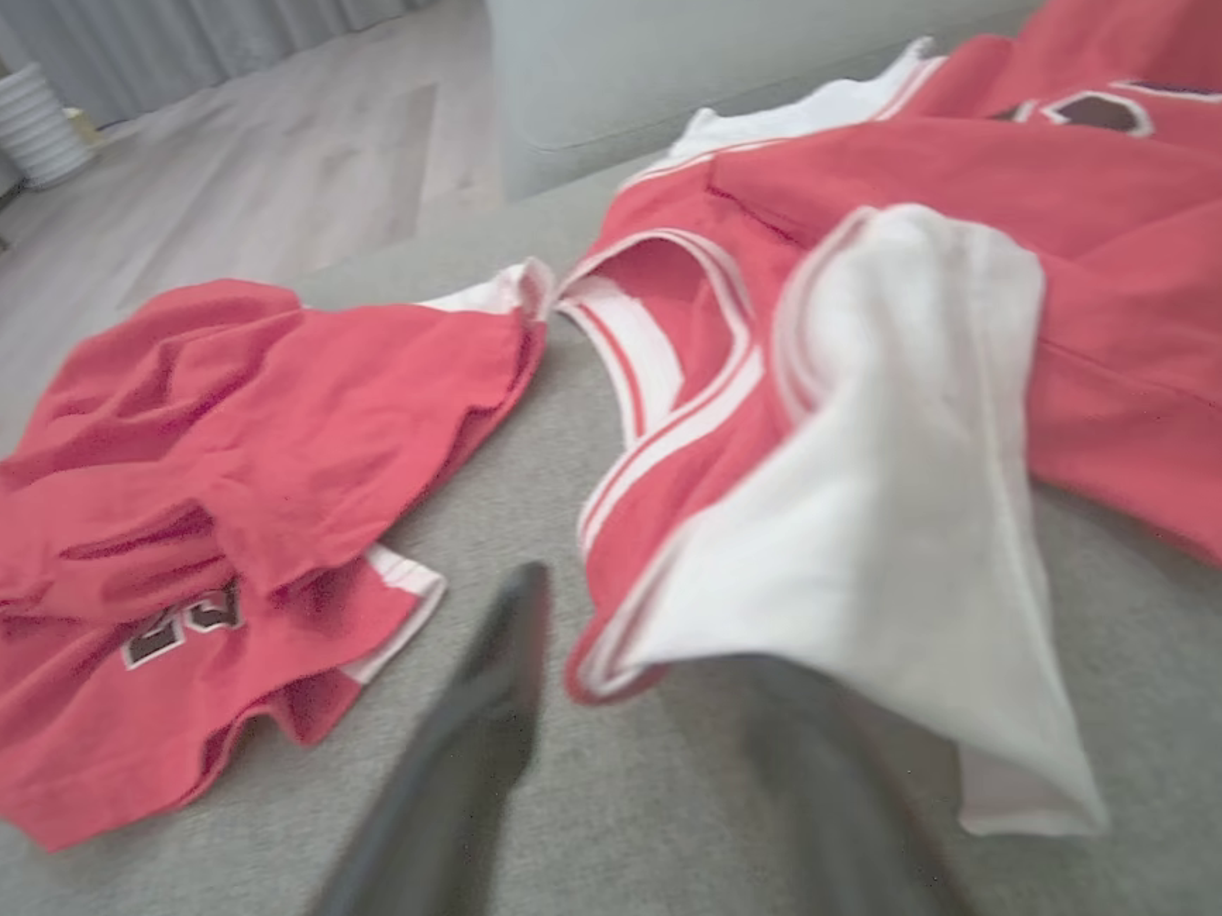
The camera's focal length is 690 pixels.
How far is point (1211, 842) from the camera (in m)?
0.121
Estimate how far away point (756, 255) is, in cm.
19.8
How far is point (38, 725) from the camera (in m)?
0.180
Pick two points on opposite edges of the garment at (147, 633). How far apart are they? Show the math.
Physical size ≈ 19.5 cm
Edges: (18, 826), (368, 308)
Size in pixels = sqrt((368 - 18)^2 + (826 - 308)^2) = 625 px
